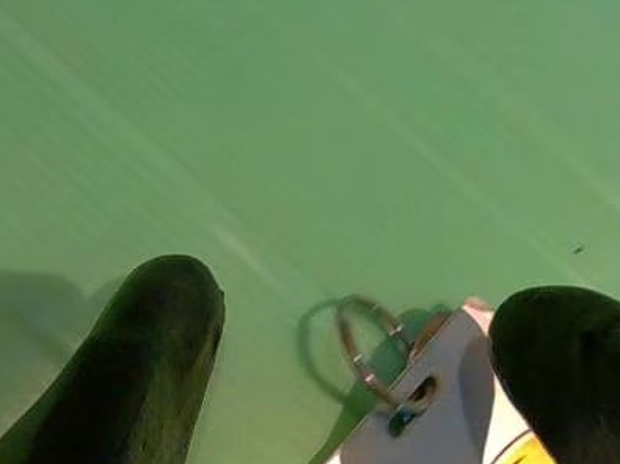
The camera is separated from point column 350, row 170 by 0.140 m.
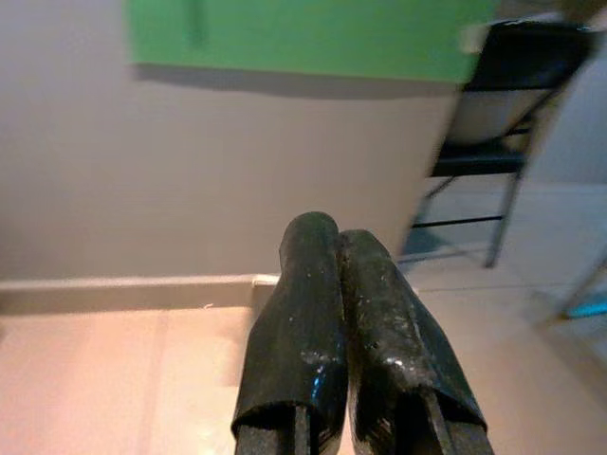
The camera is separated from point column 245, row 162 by 0.766 m.
